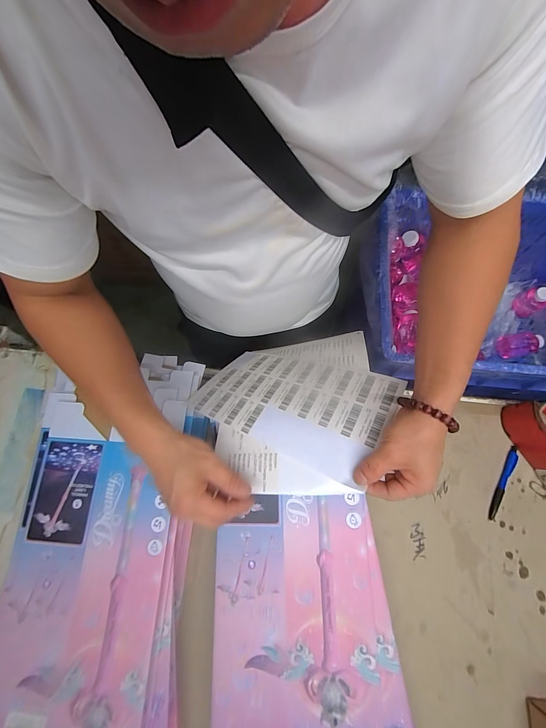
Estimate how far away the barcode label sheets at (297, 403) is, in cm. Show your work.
Opposite edges: (190, 407), (397, 407)
Actual size parallel to the image plane ≈ 29.3 cm
Apparent size = 397 − 190 = 207 px
Focal length ≈ 290 px
Distance = focal length × actual size / apparent size = 290 × 29.3 / 207 = 41.0 cm
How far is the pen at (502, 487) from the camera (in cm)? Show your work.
Opposite edges: (516, 448), (489, 520)
Actual size parallel to the image plane ≈ 12.7 cm
Apparent size = √((516 − 489)² + (520 − 448)²) = 77 px
Distance = focal length × actual size / apparent size = 290 × 12.7 / 77 = 47.8 cm
